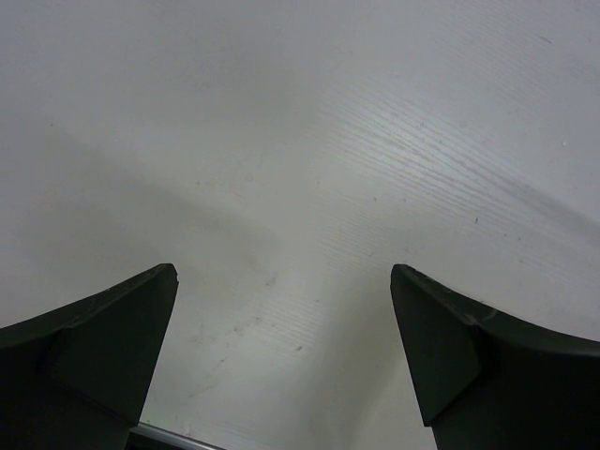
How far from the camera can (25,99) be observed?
25.1cm

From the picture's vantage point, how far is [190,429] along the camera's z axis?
0.310 m

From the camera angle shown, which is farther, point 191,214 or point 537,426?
point 191,214

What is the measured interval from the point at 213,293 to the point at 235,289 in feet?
0.059

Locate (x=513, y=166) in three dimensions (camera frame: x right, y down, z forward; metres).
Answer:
(0.171, -0.052, 0.295)

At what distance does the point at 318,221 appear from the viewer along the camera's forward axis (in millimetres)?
287

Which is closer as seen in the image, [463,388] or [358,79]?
[463,388]

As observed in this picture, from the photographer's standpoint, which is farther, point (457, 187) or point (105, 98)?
point (457, 187)

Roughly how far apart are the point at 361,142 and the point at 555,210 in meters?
0.178

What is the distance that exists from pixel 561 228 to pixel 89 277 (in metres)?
0.386

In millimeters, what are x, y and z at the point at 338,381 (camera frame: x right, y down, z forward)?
(31, 130, 315)

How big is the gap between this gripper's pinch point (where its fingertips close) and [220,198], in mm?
144

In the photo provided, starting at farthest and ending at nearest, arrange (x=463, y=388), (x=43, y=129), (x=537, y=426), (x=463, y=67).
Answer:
(x=463, y=67) > (x=43, y=129) > (x=463, y=388) > (x=537, y=426)

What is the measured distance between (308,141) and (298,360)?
0.588ft

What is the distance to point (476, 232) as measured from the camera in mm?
303

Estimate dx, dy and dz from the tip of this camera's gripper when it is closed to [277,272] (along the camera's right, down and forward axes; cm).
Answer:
(-1.4, 1.7, 14.2)

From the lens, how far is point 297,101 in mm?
269

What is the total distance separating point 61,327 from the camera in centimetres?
8.0

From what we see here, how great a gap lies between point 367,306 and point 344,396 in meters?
0.085

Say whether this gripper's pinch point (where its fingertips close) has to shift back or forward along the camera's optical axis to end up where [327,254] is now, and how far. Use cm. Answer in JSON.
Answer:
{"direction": "forward", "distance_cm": 14.3}

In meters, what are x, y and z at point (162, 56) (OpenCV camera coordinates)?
(-0.098, -0.121, 0.254)

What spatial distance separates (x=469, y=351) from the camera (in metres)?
0.083

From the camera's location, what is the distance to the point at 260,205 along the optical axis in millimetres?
280

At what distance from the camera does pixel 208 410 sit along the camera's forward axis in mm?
308

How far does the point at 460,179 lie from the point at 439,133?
4.1 centimetres

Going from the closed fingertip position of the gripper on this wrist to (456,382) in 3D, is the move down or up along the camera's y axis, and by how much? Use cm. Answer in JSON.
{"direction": "down", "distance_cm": 2.1}

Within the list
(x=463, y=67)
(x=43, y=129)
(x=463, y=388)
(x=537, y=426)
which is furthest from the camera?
(x=463, y=67)
